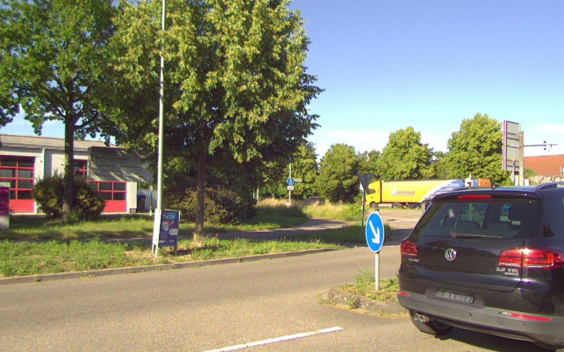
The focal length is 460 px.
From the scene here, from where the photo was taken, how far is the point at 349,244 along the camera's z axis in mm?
16662

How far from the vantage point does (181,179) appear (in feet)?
75.1

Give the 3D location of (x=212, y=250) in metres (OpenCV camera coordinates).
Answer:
(-1.90, 1.94, 12.29)

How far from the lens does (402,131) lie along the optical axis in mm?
71365

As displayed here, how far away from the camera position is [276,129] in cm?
1358

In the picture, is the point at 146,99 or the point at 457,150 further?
the point at 457,150

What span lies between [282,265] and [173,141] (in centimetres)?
510

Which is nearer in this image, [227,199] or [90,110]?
[90,110]

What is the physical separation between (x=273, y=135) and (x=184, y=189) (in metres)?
9.56

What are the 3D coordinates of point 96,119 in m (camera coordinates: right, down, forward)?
(-8.05, -2.35, 19.62)

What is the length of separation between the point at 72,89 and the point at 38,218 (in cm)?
544

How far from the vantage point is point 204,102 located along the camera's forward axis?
1302 centimetres

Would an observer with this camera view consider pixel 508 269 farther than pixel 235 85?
No

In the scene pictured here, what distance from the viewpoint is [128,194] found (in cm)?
3166

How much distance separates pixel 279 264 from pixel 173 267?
245 cm

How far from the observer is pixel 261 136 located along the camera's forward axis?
12.4 metres

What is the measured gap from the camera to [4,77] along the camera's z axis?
16.5 meters

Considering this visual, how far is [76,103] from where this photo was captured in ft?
72.5

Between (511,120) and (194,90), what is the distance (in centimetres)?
2957

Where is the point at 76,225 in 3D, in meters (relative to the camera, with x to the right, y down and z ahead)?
(-7.68, 1.78, 16.67)

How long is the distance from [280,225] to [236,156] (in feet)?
35.2

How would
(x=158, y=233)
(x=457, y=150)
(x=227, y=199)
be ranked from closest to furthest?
(x=158, y=233), (x=227, y=199), (x=457, y=150)

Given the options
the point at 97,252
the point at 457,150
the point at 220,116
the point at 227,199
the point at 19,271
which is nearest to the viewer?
the point at 19,271
